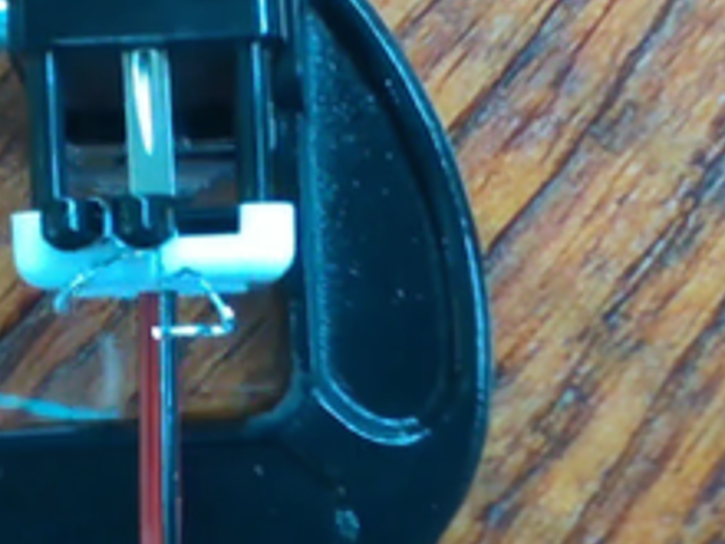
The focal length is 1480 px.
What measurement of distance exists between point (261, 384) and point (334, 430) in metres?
0.022

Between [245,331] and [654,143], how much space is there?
9.5 centimetres

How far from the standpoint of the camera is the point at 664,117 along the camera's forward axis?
1.066ft

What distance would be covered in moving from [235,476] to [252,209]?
100mm

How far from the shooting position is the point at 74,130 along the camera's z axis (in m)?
0.225

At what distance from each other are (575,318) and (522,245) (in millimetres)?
19

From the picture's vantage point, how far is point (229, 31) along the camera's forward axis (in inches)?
9.14

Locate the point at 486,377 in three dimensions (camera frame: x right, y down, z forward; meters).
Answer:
(0.025, 0.021, 0.302)

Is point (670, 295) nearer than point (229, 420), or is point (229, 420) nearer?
point (229, 420)

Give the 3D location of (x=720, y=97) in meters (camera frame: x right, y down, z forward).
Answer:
(0.074, -0.037, 0.326)

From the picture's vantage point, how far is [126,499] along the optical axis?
0.962 ft

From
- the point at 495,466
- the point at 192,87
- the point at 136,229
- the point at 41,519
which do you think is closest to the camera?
the point at 136,229

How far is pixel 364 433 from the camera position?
29.9cm

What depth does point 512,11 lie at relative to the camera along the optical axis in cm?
32.4

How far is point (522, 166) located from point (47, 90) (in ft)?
0.414

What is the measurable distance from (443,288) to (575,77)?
2.22 inches

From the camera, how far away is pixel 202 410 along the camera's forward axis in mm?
308

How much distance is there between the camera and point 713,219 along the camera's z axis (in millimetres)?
324

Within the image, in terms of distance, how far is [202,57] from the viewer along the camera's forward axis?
9.09 inches

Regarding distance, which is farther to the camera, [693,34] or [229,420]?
[693,34]

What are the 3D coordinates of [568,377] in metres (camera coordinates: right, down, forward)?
(0.043, 0.022, 0.318)

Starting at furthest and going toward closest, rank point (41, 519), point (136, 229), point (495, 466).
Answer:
1. point (495, 466)
2. point (41, 519)
3. point (136, 229)

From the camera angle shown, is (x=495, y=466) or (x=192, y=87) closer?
(x=192, y=87)
